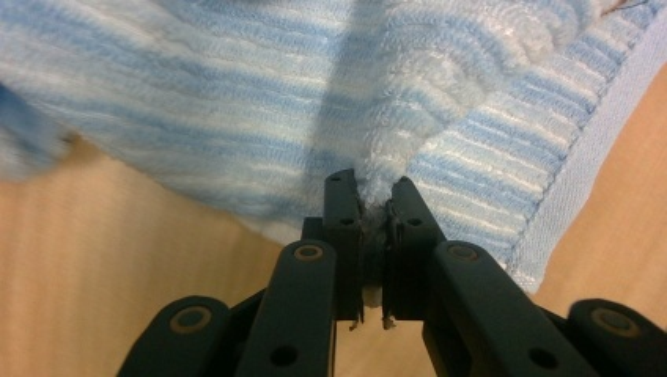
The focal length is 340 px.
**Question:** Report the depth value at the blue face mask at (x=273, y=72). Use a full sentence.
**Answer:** I can't tell, because I don't see any blue face mask.

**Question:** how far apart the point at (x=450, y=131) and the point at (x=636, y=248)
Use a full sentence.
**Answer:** The point at (x=636, y=248) lies at a distance from the point at (x=450, y=131) of about 0.099 m.

